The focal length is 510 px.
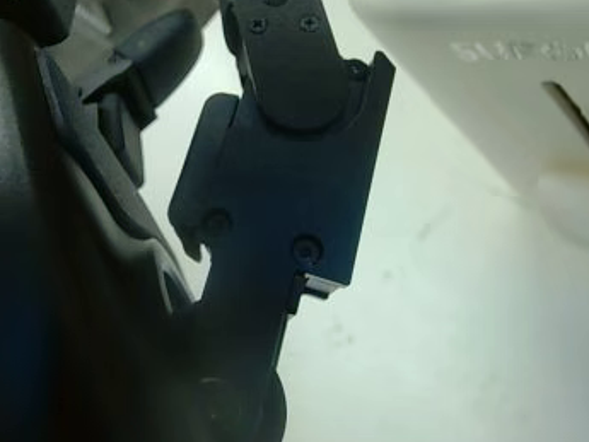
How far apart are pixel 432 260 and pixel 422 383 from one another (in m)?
0.05

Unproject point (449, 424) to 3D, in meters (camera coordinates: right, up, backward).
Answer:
(0.060, -0.079, -0.228)

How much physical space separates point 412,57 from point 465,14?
1.07 inches

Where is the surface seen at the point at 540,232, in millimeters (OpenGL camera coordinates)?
(100, -4, -236)

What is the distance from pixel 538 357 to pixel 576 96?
0.415 feet

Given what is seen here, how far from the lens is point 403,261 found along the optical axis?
264mm

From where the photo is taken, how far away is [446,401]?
232mm

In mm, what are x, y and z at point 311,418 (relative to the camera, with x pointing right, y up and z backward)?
(6, -93, -260)

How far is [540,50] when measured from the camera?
115 millimetres

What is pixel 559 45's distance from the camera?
11.1 cm

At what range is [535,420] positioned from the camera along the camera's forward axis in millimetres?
214

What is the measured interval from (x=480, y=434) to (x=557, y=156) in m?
0.12

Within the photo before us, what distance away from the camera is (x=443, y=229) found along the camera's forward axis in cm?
26.0

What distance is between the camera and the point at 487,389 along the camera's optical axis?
0.23 m

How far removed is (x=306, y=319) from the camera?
280 millimetres

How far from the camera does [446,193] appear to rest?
265 mm
